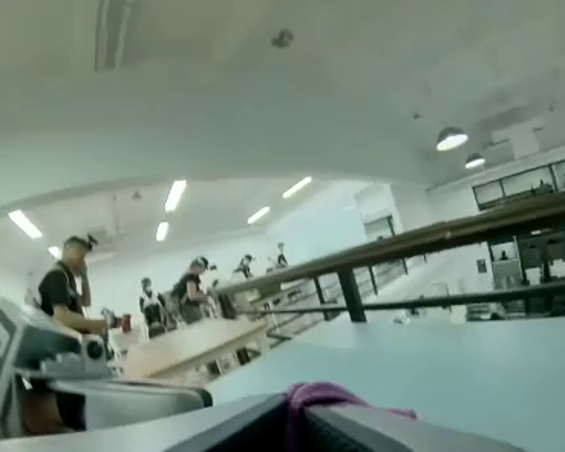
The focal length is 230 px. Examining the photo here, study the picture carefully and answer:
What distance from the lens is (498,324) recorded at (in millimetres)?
385

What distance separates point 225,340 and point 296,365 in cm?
65.4

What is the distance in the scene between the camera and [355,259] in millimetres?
849

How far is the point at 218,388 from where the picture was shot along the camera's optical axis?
0.521 meters

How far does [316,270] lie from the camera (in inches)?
39.92

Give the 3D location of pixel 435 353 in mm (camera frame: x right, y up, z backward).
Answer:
(335, -260, -387)

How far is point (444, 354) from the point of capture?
1.205ft

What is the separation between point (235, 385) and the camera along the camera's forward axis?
0.517 metres

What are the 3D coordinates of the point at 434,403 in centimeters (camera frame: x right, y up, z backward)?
(24.0, -26.5, -24.7)

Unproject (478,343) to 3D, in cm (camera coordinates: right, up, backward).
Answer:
(42.1, -22.9, -35.2)

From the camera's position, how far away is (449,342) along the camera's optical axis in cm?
40.7

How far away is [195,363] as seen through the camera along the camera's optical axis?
3.095ft

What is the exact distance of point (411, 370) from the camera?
36.3 centimetres

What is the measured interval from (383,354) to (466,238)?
40.4 cm
